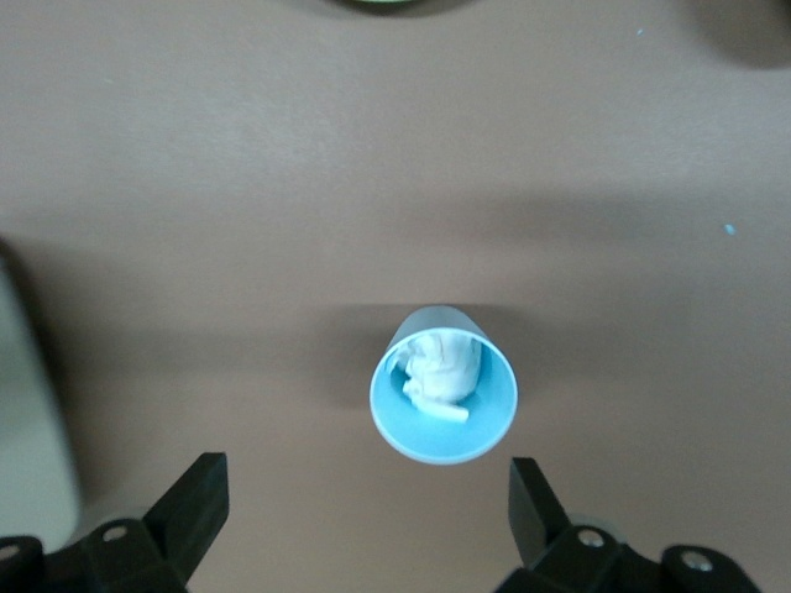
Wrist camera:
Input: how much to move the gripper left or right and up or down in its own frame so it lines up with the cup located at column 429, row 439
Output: It's 1.1 inches to the right and 1.0 inches down in the gripper's frame.
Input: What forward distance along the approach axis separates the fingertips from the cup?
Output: About 4.3 inches along the axis.
